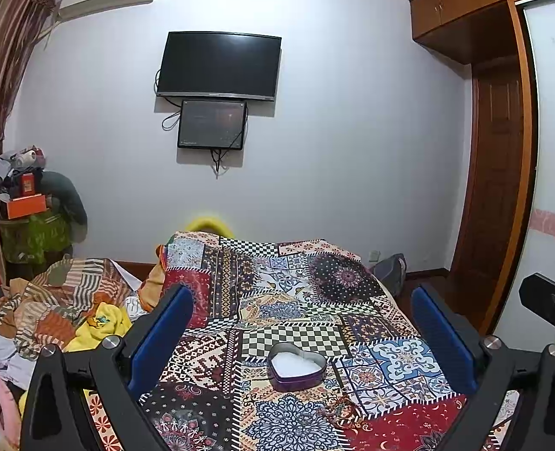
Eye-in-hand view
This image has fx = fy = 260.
Prompt: Find the depth of point (463,295). Report lengths in centimetres. Round it. Return JSON.
Response: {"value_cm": 173}

Prompt: Find the depth of point (313,411). Report lengths in centimetres. Round it. Return JSON.
Response: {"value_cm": 31}

Prompt: Find the depth of point (116,188). Report lengths in centimetres. Round it. Return JSON.
Response: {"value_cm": 147}

Prompt: Find the depth of point (206,416). Report lengths in centimetres. Round it. Return JSON.
Response: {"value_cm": 29}

Prompt: Find the depth of point (339,223). Report lengths in centimetres. Round it. Return JSON.
Response: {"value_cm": 181}

Prompt: Find the depth of point (229,196). Report lengths in centimetres. Round it. Return JSON.
Response: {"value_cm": 163}

Prompt: Estimate depth: point (94,104). Report lengths in centimetres. Round it. Return JSON.
Response: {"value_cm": 129}

Prompt: I want to know how far point (313,411) is from point (116,188). Report lengths in centimetres. Round it. Return JSON.
Response: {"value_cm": 168}

